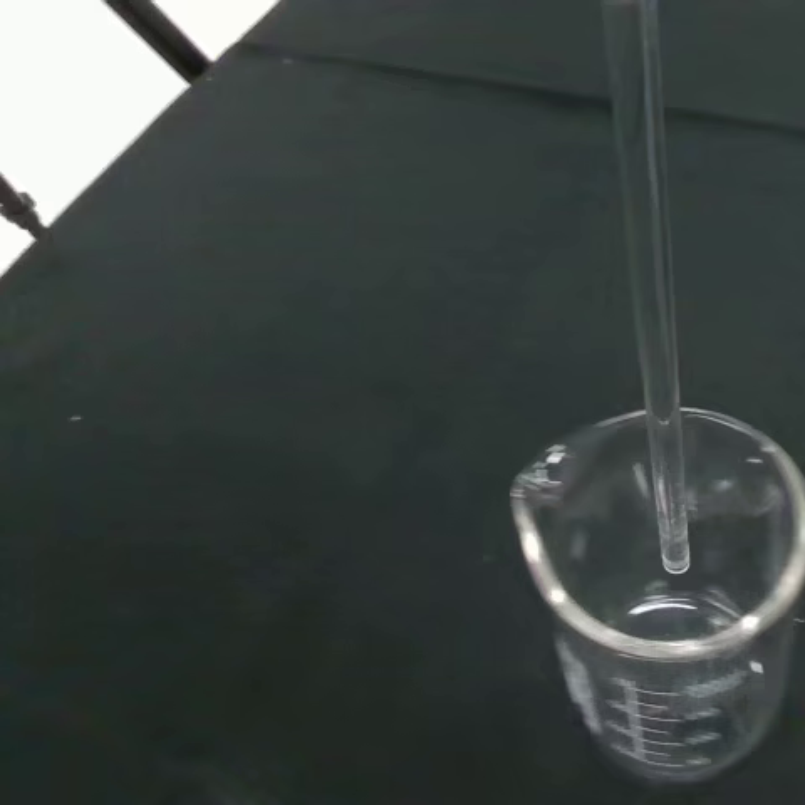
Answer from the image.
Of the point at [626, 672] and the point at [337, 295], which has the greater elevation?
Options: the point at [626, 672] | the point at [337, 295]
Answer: the point at [626, 672]
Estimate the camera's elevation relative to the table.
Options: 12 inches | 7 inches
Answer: 12 inches
